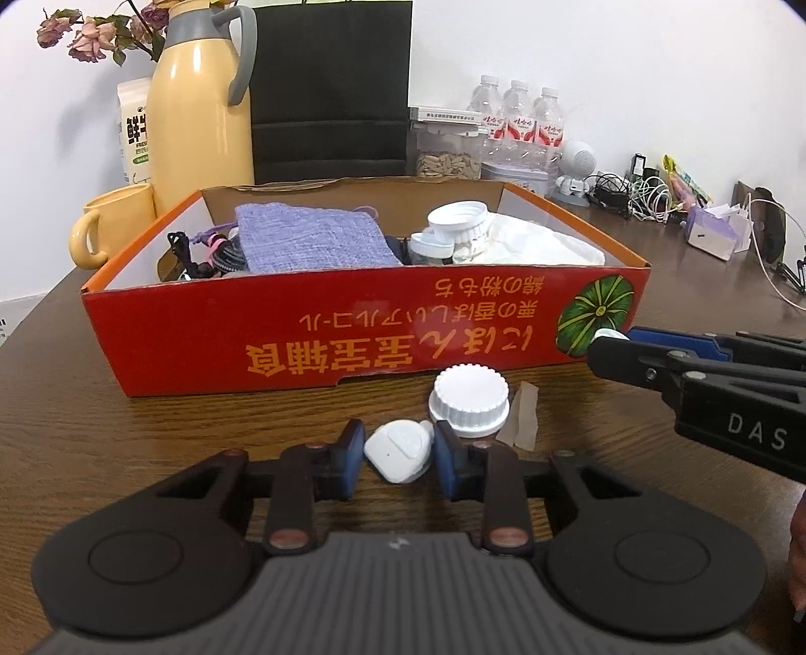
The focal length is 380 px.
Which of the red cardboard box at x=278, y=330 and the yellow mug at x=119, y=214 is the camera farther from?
The yellow mug is farther.
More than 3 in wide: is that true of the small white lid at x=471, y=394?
no
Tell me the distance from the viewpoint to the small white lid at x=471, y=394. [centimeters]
I'd say 17.8 cm.
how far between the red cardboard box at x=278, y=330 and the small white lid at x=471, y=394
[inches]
Somewhere around 3.8 in.
